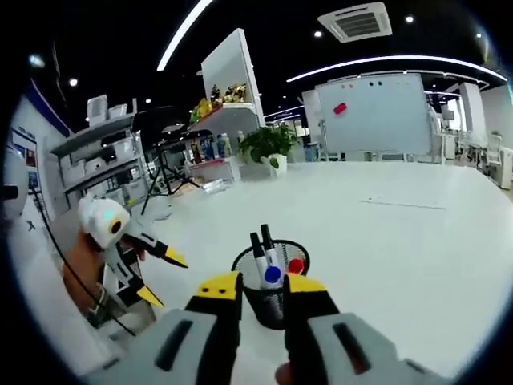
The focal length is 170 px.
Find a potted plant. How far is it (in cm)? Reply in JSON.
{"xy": [268, 144], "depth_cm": 89.8}
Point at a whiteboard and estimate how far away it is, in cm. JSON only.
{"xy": [383, 119], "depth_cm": 91.0}
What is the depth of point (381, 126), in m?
0.946
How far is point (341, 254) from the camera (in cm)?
28.0
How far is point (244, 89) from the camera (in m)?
1.138
